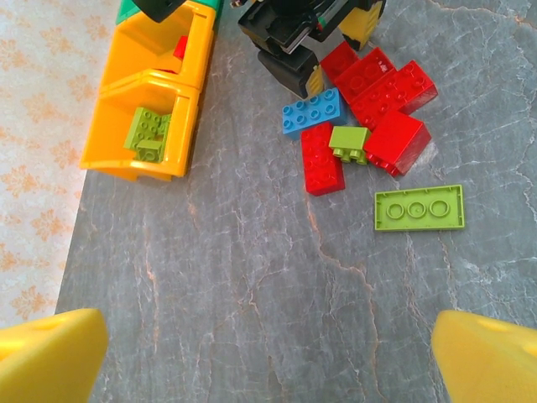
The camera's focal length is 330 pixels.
Is the small lime brick @ (348,142) less wide than 6 cm? Write 1 for yes and 0 for no.

1

Answer down or up: on screen, which way is the small lime brick @ (348,142) from the flat lime plate @ (419,206)?

up

